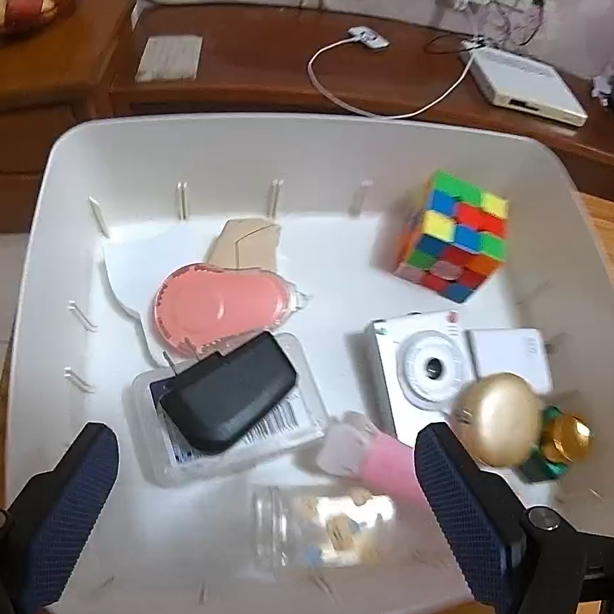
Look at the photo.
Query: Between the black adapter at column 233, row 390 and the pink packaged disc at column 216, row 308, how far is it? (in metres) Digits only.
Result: 0.051
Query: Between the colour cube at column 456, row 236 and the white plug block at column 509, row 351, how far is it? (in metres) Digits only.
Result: 0.077
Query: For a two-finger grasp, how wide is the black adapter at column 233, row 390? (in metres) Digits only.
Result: 0.037
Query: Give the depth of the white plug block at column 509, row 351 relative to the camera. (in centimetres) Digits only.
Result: 23.7
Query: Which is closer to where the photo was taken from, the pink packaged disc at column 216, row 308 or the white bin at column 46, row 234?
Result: white bin
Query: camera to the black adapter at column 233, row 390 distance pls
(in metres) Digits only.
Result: 0.187
